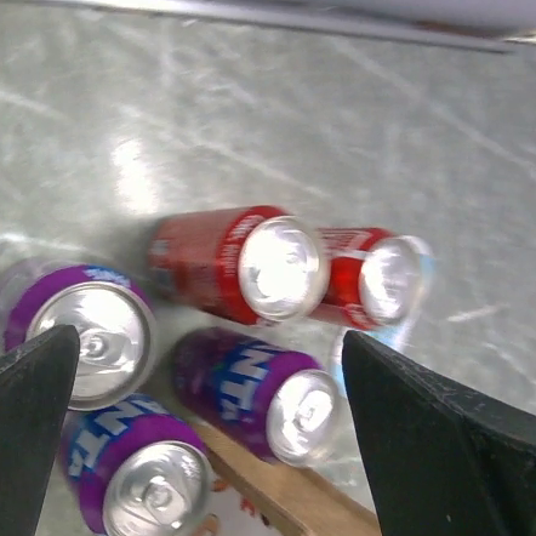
### Compute the lateral displacement of the bag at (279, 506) from the center of the fingertips. (in inches) Just the number. Use signs: + is right.
+1.2

### Tell me the distance from the viewpoint to the bag. (in inches) Just the number.
9.1

